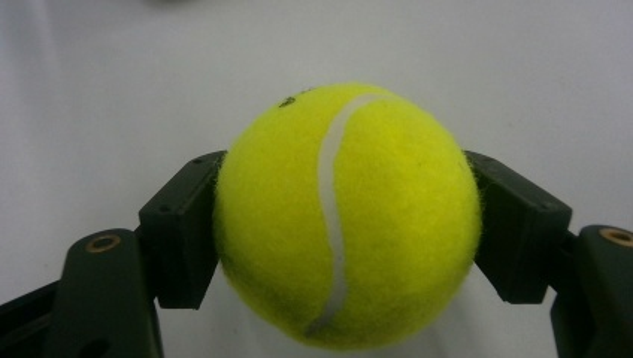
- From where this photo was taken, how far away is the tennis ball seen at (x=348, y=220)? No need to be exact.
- 0.06 metres
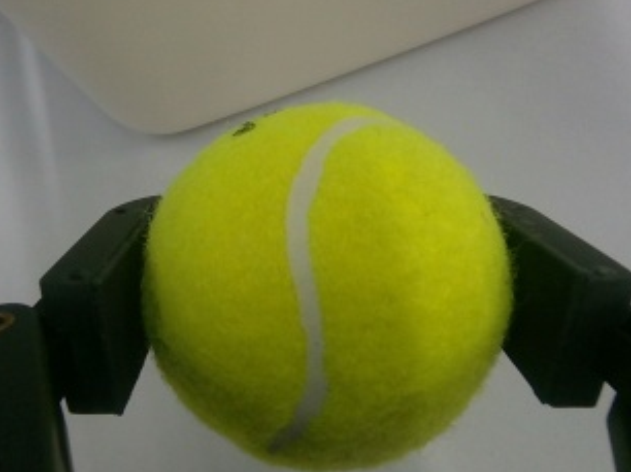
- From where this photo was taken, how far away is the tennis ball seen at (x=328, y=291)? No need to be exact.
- 0.07 metres
